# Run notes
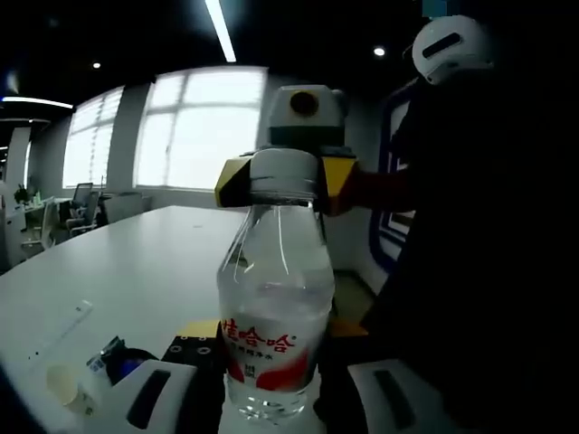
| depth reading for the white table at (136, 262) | 0.54 m |
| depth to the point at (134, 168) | 2.07 m |
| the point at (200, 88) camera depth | 1.92 m |
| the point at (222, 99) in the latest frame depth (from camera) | 2.00 m |
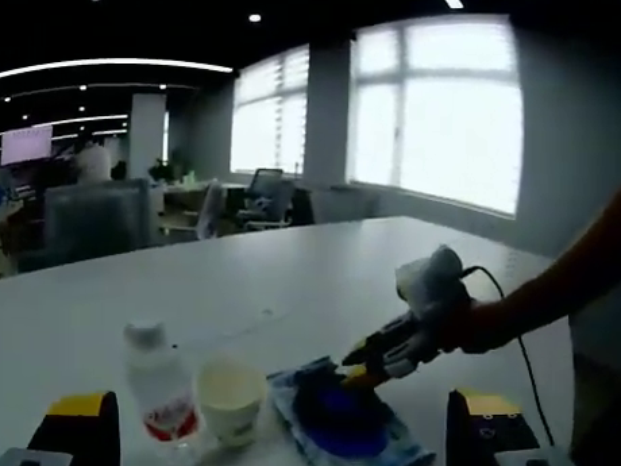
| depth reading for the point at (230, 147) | 4.38 m |
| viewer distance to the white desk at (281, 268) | 0.72 m |
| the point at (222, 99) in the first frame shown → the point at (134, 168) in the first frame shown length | 1.56 m |
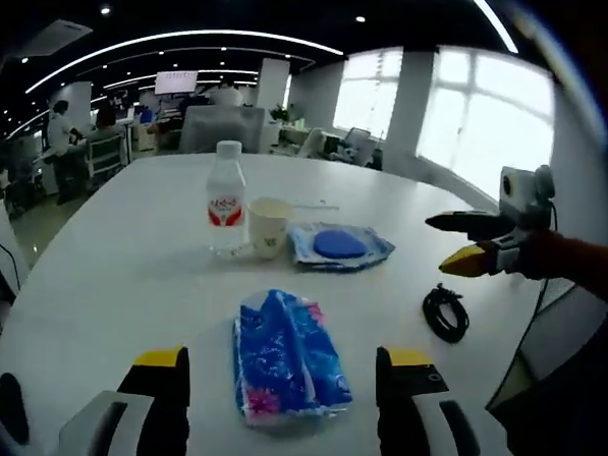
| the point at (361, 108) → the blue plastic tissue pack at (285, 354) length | 4.17 m |
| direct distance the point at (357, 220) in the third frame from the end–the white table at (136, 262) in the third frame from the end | 2.37 m |
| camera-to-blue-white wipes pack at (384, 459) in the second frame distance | 0.22 m |
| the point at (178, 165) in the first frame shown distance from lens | 2.17 m |
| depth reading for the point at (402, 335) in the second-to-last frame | 0.32 m |
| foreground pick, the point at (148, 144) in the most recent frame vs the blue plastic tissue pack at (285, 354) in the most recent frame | the blue plastic tissue pack at (285, 354) in the most recent frame |
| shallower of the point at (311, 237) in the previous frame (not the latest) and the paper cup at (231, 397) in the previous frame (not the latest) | the paper cup at (231, 397) in the previous frame (not the latest) |
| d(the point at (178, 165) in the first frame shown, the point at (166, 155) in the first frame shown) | 0.25 m |
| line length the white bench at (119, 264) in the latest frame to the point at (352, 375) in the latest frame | 0.38 m |
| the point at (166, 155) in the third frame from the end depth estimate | 2.12 m |
